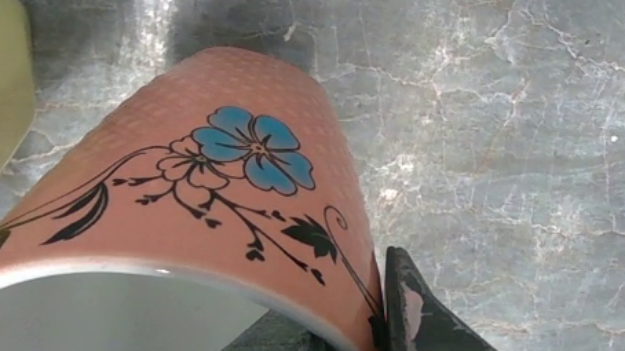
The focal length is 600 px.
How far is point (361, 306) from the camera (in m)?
0.102
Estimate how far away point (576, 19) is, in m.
0.203
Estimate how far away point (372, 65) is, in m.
0.204
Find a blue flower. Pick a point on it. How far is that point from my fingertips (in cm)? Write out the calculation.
Where the fingertips would meet: pixel (360, 261), depth ≈ 14.9 cm
Blue flower: pixel (248, 136), depth ≈ 11.5 cm
Ahead = object depth - fingertip depth = 11.5 - 14.9 = -3.4 cm
Right of the fingertips ≈ -2.1 cm
Down from the fingertips ≈ -2.8 cm
Distance = √(ahead² + right² + down²) = √((-3.4)² + (-2.1)² + (-2.8)²) = 4.9 cm
